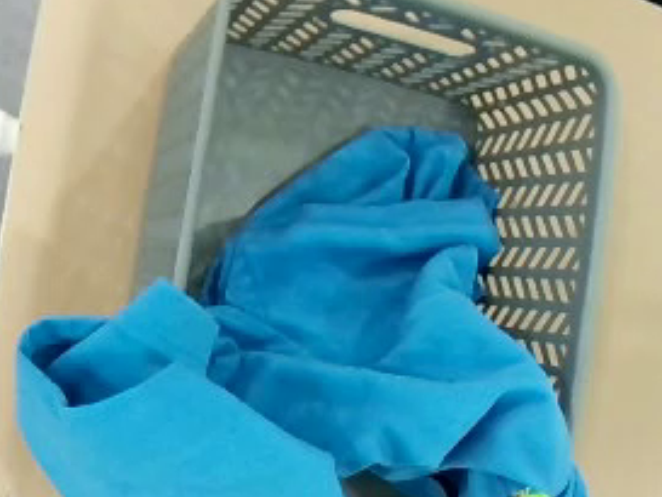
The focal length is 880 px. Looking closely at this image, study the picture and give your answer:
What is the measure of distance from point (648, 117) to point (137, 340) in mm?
458

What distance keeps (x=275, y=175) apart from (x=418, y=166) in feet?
0.28

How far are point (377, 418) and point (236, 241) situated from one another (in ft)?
0.43

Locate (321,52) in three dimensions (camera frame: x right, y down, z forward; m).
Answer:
(-0.004, -0.111, 0.494)

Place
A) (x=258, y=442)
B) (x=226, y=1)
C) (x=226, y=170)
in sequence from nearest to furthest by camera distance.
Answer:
(x=258, y=442), (x=226, y=1), (x=226, y=170)

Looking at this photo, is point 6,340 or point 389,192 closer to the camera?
point 6,340

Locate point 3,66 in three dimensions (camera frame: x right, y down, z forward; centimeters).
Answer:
(-49.3, -27.8, 125.5)

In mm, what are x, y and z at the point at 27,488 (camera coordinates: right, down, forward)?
(-163, 133, 450)

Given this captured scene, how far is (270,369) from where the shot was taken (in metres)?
0.41

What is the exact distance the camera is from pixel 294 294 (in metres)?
0.46

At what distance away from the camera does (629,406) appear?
628mm

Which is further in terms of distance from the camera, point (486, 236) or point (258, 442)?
point (486, 236)

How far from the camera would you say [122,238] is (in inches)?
18.54

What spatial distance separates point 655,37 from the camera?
0.64m

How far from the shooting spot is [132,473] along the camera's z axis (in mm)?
305

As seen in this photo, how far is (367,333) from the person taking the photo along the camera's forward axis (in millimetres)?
472

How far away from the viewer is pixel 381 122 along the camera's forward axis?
0.53m

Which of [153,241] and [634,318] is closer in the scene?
[153,241]

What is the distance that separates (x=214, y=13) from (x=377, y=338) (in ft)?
0.62

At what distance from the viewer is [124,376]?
1.067 feet

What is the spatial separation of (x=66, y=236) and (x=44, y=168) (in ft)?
0.13

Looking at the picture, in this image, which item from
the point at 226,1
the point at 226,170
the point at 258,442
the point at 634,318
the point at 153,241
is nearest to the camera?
the point at 258,442

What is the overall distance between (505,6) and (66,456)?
42.1 cm
